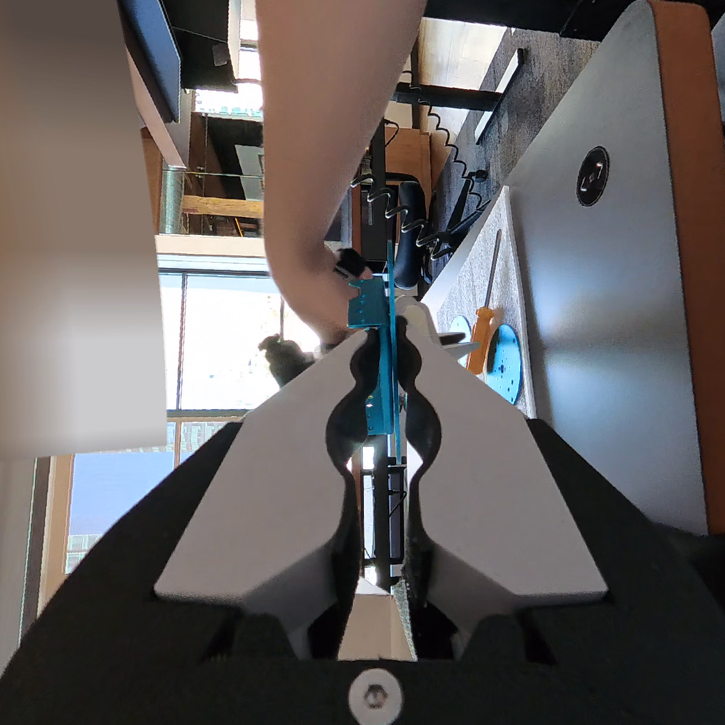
How much distance separates the camera from point (220, 408)? No need to be exact.
Answer:
Roughly 3.8 m
For this image, determine the depth of point (198, 153). No need to be exact.
Answer:
Roughly 4.6 m
Please tell me the depth of point (548, 404) as seen from the camera. No need to be exact.
Answer:
Roughly 0.3 m
Let me know the depth of point (475, 351). No need to be exact.
Answer:
Roughly 0.5 m
What is the Euclidean distance between point (548, 404) and point (198, 153)? No need to be exact.
Answer:
Roughly 5.0 m
Between point (534, 83) and point (525, 502), which is at greater depth?
Answer:
Point (534, 83)
How far from the camera would you say point (374, 264) is? No need to be exact.
Answer:
Roughly 1.8 m
